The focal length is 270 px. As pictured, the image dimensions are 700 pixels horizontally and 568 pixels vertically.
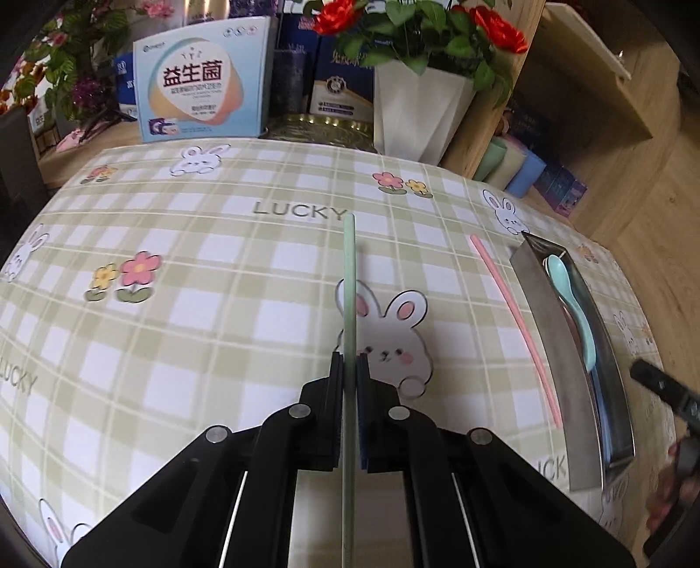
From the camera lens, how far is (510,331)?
21.2cm

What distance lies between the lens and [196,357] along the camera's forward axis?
148 mm

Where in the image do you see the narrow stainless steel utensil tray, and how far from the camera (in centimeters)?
(551, 350), 19.7 centimeters

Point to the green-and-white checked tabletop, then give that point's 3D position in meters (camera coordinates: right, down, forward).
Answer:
(197, 315), at (-0.105, 0.017, 0.166)

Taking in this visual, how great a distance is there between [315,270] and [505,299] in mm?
185

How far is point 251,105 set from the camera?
14.21 inches

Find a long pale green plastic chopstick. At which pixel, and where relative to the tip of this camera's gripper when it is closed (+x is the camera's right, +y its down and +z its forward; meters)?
(349, 280), offset (0.001, -0.041, 0.026)

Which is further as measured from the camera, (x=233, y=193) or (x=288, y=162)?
(x=288, y=162)

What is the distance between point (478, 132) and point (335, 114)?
348 millimetres

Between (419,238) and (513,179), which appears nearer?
(419,238)

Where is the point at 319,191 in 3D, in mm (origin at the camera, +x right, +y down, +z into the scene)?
(-32, -108, 279)

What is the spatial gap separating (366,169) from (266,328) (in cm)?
25.9

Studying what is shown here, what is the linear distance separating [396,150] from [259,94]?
0.829 feet

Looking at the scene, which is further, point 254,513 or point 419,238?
point 419,238

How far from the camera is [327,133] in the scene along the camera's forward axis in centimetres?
46.2

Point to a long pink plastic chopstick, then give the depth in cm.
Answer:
(519, 323), 21.9 cm

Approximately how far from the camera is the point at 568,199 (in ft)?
1.585

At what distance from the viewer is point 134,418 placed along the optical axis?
112mm

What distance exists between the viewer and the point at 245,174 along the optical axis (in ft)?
0.916

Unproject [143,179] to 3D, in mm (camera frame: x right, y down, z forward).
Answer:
(-261, -142, 249)

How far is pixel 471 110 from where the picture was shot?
327 mm
